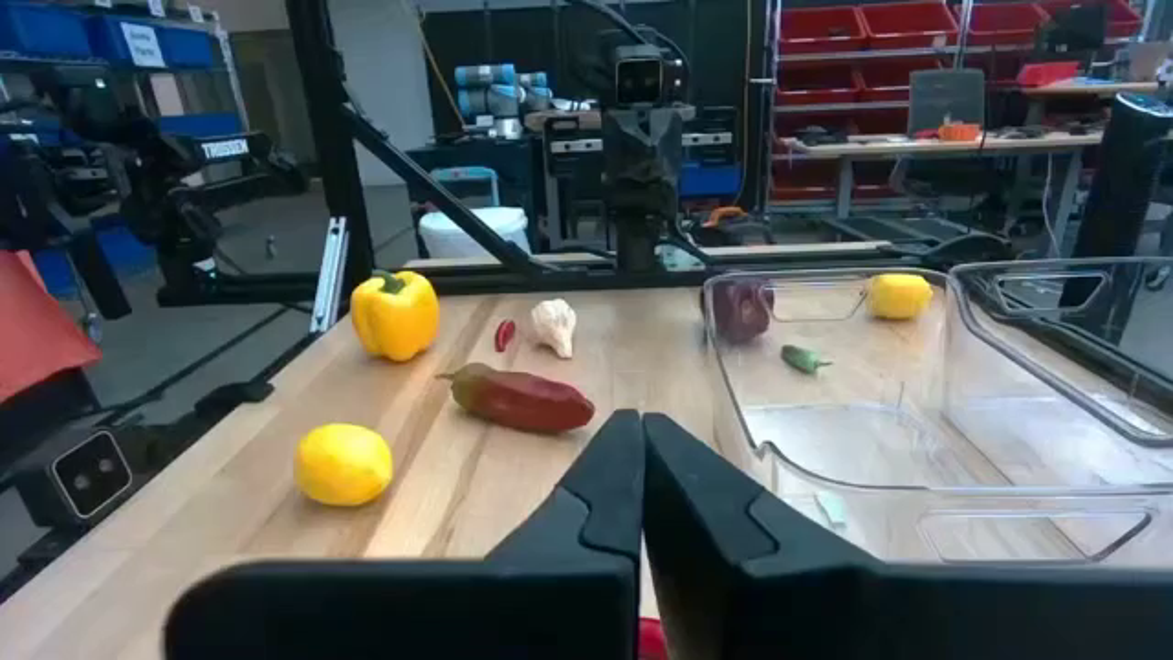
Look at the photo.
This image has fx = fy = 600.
Question: Suppose a toy car drives from the lemon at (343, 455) straight to the photo's left side. Does it have to cross the middle of the photo?
Answer: No.

Question: With x increasing rightward, is the step dx from the image centre to the lemon positive?
Answer: No.

